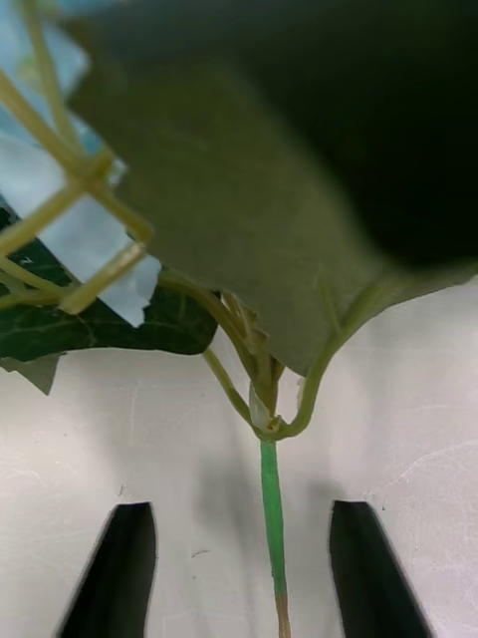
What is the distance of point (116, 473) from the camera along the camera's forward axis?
0.400ft

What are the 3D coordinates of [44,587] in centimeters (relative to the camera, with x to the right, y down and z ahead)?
(-6.4, 9.1, 13.1)

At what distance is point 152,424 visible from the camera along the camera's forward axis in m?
0.118

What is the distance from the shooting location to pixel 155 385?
11.6 centimetres

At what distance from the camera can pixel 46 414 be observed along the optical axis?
12.3 cm

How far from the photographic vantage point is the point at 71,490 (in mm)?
125

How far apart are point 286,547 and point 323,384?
0.052m

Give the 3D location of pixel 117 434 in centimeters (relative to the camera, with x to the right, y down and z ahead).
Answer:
(-3.6, 3.5, 12.0)

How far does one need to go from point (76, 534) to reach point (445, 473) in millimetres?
115

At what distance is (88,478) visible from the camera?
12.4 cm

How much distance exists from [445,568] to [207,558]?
0.227 ft

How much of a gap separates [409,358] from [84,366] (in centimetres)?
9.4

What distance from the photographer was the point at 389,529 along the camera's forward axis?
0.111 meters

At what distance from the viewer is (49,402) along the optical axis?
4.82 inches

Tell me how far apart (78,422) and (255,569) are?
0.233ft

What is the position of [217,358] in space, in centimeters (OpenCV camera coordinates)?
(-0.5, 1.1, 11.2)

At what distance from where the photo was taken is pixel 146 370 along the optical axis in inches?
4.57

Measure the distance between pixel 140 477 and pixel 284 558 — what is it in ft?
0.164

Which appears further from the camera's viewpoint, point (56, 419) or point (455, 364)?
point (56, 419)

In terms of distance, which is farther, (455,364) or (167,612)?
(167,612)
